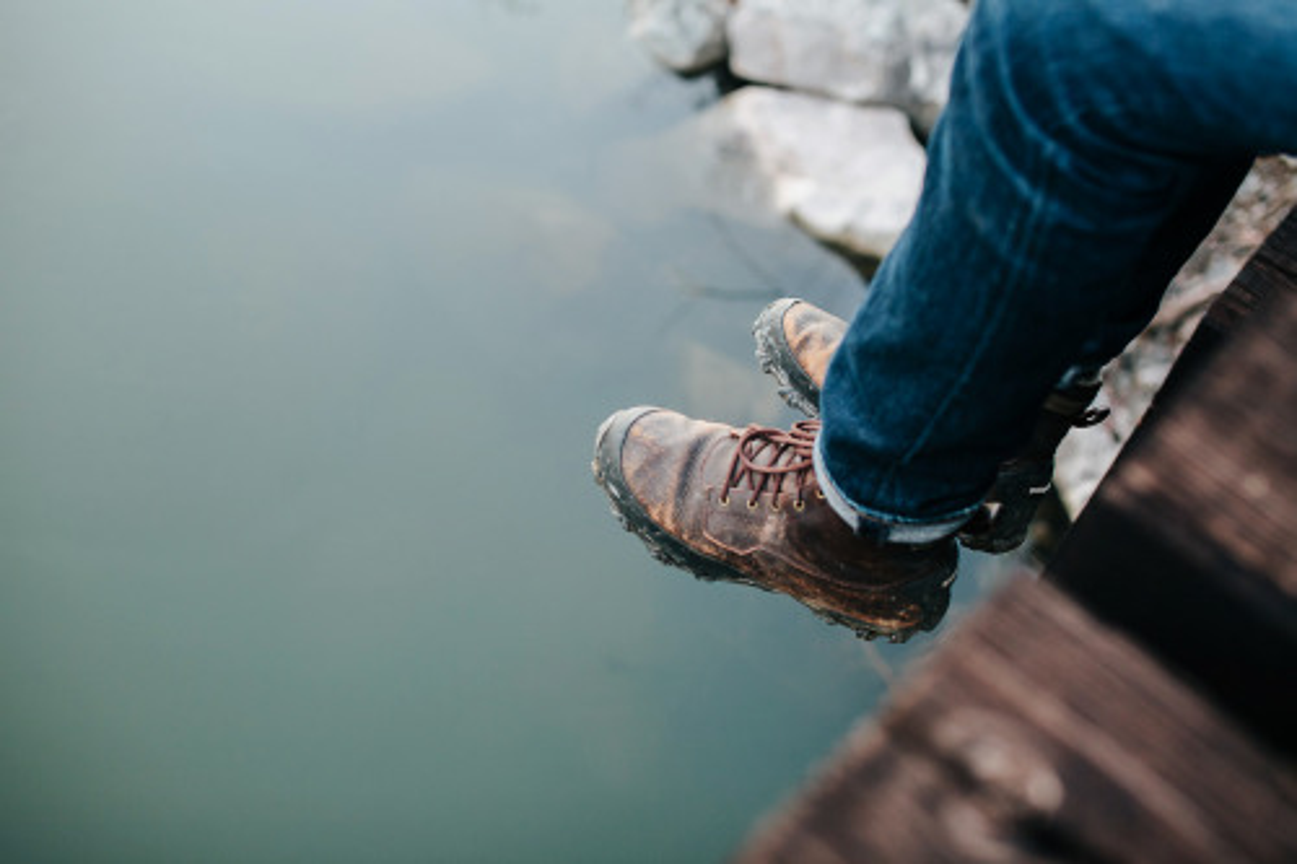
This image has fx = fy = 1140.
In this image, the depth of the brown hiking boot at <763, 520> is roughly 89.2 cm.
The estimated length of the boot sole at <717, 569> is 32.2 cm.
Between the white rock at <818, 164> and the boot sole at <717, 569>, the one more in the foreground is the boot sole.
A ruler laid along the brown hiking boot at <763, 520> would read about 31.0 cm.
The segment joining the white rock at <818, 164> and the boot sole at <717, 569> has a length of 64.5 cm.
